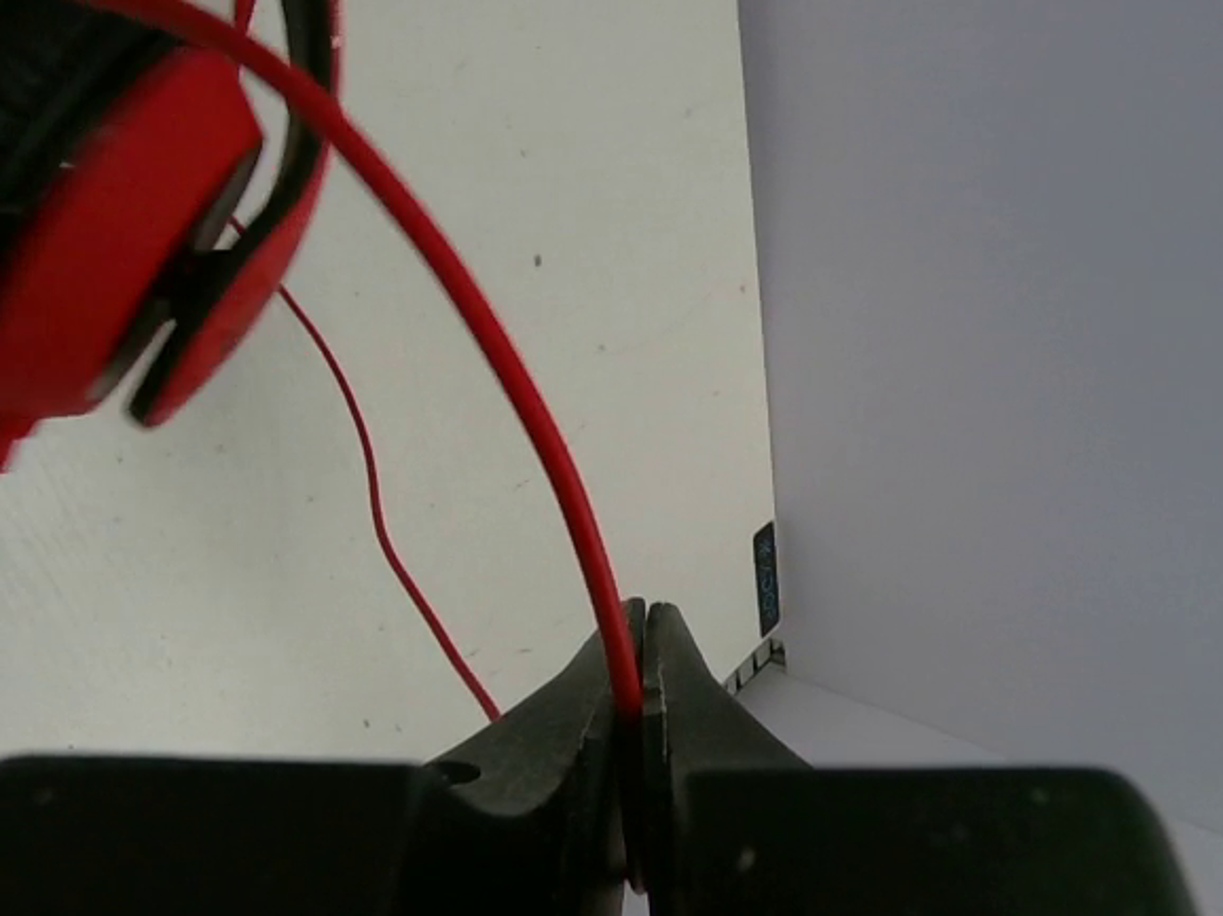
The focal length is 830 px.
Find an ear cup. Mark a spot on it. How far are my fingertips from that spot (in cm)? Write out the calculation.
Where the fingertips would meet: at (642, 608), depth ≈ 14.9 cm
Ear cup: at (161, 163), depth ≈ 13.5 cm
Forward = object depth − fingertip depth = 13.5 − 14.9 = -1.4 cm
Right of the fingertips ≈ -7.9 cm
Down from the fingertips ≈ -7.4 cm
Total distance = √(forward² + right² + down²) = √((-1.4)² + (-7.9)² + (-7.4)²) = 10.9 cm
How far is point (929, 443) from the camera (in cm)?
60.9
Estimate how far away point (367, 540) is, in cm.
41.1
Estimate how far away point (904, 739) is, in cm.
72.8
